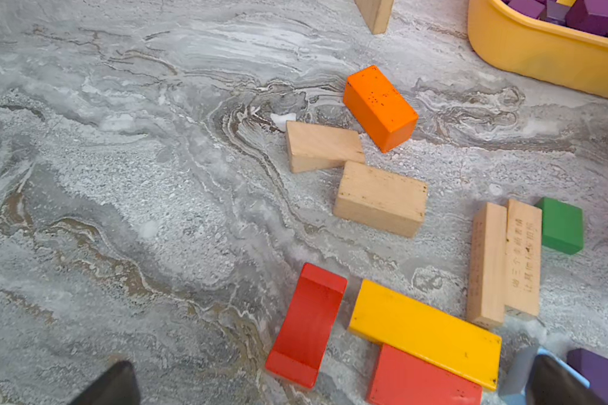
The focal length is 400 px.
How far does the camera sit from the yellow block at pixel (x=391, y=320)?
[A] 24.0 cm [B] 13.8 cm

A

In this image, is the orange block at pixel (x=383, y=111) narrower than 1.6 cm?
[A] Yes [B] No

B

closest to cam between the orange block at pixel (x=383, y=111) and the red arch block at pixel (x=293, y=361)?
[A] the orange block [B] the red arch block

B

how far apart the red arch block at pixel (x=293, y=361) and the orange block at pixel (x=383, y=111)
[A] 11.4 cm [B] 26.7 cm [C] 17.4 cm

C

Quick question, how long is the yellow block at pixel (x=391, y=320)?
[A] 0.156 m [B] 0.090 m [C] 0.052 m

B

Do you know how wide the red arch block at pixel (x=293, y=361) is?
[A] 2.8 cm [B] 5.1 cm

A

